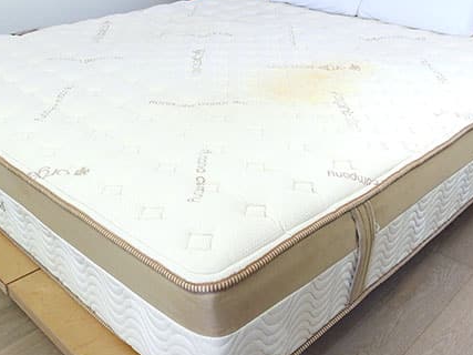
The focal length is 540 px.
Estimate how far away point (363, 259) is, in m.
1.280
